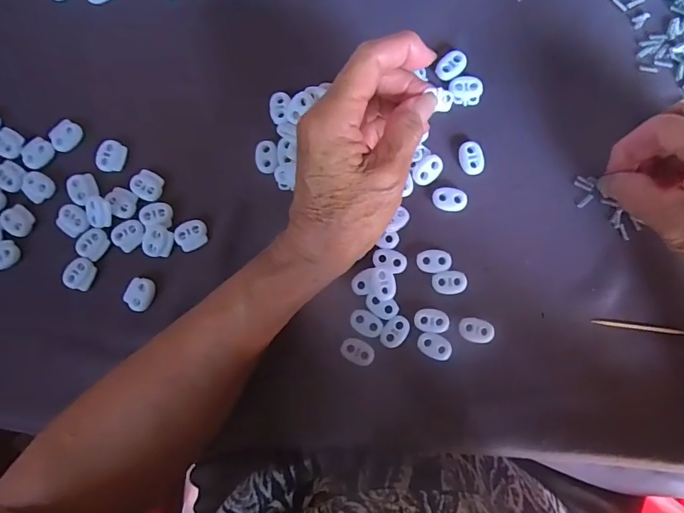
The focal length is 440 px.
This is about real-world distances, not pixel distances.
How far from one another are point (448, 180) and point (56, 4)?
316mm

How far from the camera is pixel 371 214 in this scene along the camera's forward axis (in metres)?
0.234

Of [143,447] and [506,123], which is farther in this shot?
[506,123]

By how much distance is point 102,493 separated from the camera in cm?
24.3

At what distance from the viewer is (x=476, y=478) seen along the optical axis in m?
0.310

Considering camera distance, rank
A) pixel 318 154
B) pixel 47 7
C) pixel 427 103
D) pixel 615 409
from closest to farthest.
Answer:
pixel 318 154 → pixel 427 103 → pixel 615 409 → pixel 47 7

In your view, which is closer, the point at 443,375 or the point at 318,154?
the point at 318,154

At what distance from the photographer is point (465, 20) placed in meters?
0.312

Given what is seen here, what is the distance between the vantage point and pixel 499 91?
1.007ft

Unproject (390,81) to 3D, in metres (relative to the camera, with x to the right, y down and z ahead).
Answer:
(0.027, -0.098, 0.249)

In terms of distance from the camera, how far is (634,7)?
0.309 metres

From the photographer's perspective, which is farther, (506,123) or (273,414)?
(273,414)

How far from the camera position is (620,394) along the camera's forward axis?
287 mm

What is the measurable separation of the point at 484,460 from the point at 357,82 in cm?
28.5

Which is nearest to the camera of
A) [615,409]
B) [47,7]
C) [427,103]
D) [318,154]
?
[318,154]

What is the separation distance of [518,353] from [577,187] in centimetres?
11.9

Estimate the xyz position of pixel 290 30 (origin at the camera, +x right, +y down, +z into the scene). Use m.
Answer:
(-0.037, -0.161, 0.315)

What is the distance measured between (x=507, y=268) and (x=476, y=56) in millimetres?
149

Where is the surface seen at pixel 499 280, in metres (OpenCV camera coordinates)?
(0.106, 0.016, 0.298)

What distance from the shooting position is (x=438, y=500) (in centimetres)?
26.9

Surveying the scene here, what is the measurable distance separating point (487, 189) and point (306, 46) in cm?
16.2

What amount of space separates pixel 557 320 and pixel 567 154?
114mm

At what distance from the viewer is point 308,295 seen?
0.827 ft
